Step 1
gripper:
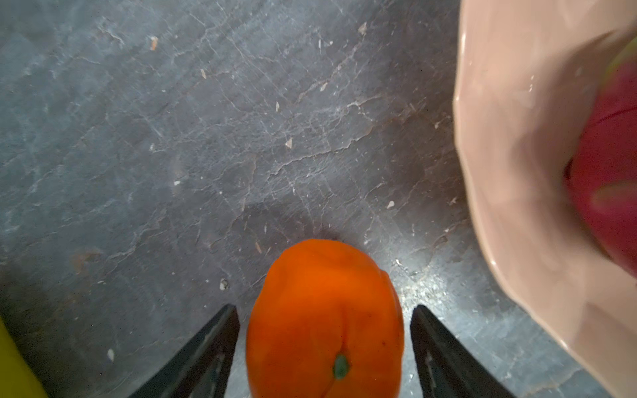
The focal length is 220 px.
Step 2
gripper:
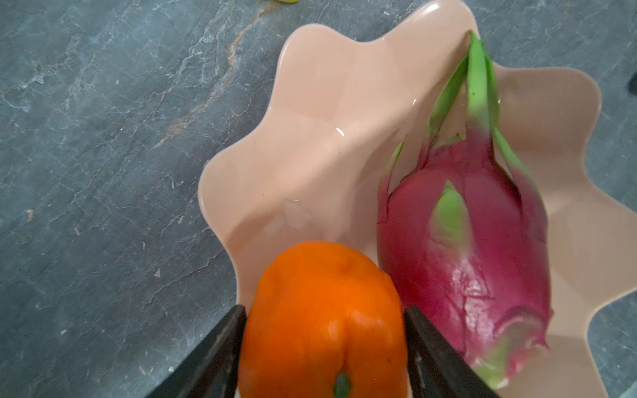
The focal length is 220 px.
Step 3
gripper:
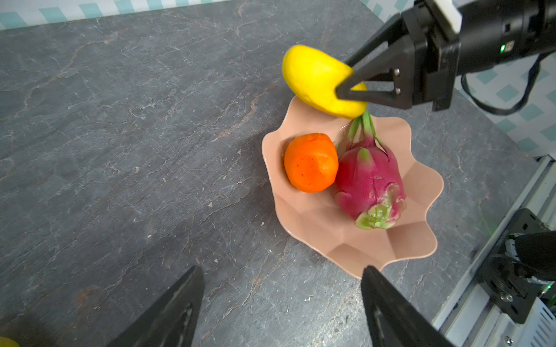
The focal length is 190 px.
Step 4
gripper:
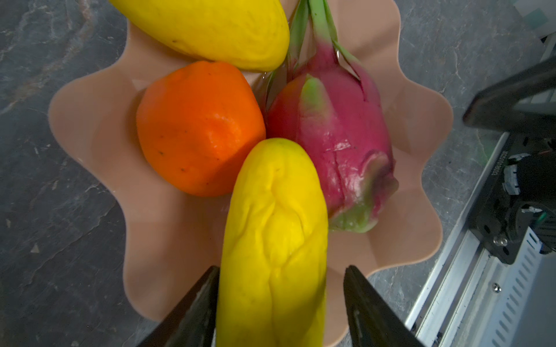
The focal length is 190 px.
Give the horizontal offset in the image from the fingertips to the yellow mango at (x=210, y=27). 3.6 centimetres to the left
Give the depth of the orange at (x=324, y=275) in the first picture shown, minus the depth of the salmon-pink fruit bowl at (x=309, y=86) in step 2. -6.2 centimetres
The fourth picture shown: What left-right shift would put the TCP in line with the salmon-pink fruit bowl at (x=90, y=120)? 9.9 centimetres to the left
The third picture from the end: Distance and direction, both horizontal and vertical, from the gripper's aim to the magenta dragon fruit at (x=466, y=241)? 6.7 centimetres to the right, 2.3 centimetres up
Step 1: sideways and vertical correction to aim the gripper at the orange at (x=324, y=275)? 0.2 centimetres to the right, 2.3 centimetres up
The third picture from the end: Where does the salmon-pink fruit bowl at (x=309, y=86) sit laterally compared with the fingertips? 0.5 centimetres to the left
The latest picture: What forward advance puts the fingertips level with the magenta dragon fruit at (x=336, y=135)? roughly 3.9 centimetres
